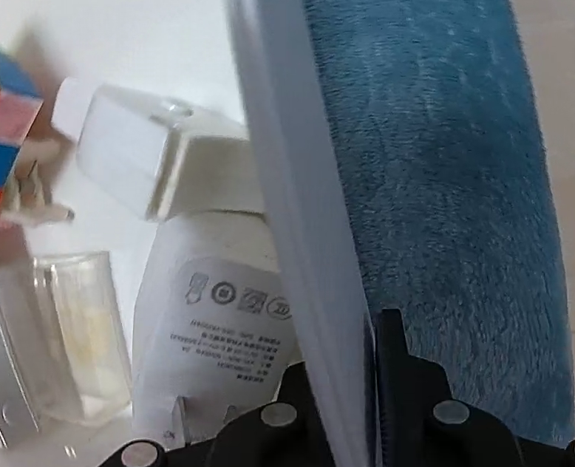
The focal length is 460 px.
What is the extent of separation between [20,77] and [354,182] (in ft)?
0.385

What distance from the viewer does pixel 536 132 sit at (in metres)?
0.117

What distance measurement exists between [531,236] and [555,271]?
1.5 centimetres

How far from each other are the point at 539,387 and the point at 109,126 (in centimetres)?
14.2

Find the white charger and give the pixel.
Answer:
[210,321]

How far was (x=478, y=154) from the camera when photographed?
0.389 ft

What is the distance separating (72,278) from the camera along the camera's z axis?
0.166 m

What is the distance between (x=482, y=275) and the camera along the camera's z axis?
122 mm

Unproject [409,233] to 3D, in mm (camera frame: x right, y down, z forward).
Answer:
(35, 0, 126)

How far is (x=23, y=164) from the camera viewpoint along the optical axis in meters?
0.147

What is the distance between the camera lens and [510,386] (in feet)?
0.405

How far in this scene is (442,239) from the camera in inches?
4.88

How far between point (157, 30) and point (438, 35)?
0.098 meters

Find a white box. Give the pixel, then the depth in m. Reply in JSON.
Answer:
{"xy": [151, 147], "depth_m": 0.093}

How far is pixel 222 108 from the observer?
0.145 m

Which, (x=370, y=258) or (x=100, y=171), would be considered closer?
(x=100, y=171)

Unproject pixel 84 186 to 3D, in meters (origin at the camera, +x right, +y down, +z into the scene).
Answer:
(-0.079, -0.017, 0.164)

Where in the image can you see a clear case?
(77, 335)

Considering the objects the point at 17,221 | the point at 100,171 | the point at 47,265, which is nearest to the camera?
the point at 100,171

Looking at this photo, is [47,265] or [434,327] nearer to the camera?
[434,327]
